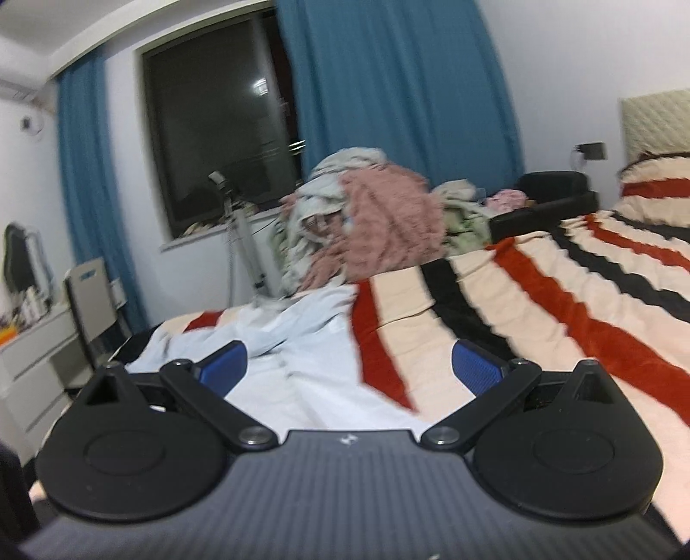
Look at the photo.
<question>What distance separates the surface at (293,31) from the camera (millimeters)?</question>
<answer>about 1559 mm</answer>
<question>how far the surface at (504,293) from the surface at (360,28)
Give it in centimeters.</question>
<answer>about 186 cm</answer>
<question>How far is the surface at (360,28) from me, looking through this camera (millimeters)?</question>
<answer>about 1604 mm</answer>
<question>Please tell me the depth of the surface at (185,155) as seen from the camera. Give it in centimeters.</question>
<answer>about 182 cm</answer>
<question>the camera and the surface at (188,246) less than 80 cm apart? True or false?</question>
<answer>false</answer>
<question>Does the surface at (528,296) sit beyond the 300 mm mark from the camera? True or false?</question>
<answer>true</answer>
